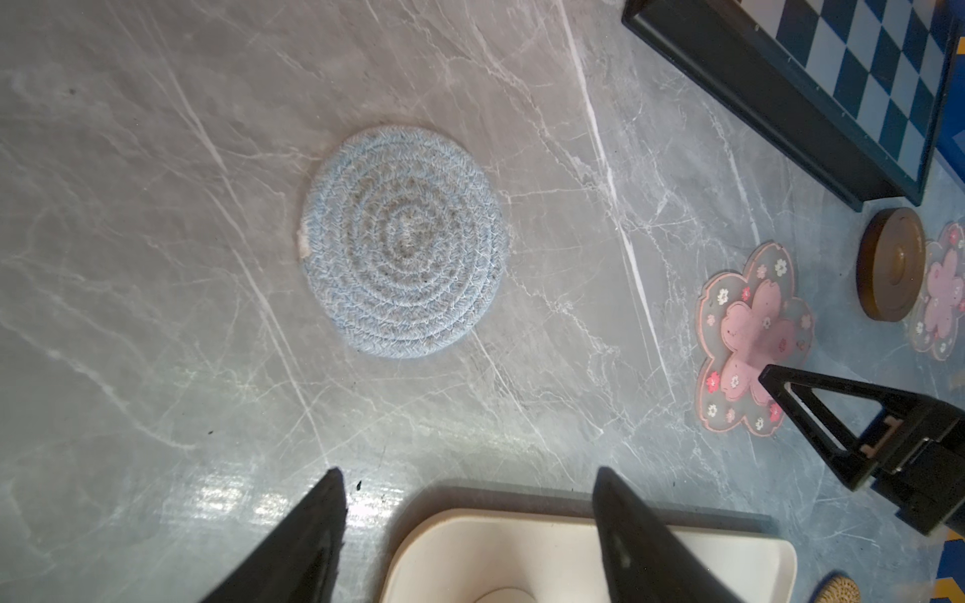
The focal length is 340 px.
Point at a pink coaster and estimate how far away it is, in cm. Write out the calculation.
Position in the image: (755, 323)
Edge pixels: (754, 434), (755, 250)
Apparent span = sqrt((755 - 754)^2 + (434 - 250)^2) = 184 px
Physical span: about 14.9 cm
Distance from the camera = focal length * physical span / apparent span = 340 * 14.9 / 184 = 27.5 cm
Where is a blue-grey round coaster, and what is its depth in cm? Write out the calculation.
Position in the image: (403, 239)
Edge pixels: (310, 285), (492, 194)
Apparent span = sqrt((492 - 310)^2 + (285 - 194)^2) = 203 px
Physical span: about 10.2 cm
Distance from the camera = focal length * physical span / apparent span = 340 * 10.2 / 203 = 17.1 cm
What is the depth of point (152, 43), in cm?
13.4
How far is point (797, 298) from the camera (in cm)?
30.3
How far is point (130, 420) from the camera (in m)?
0.14
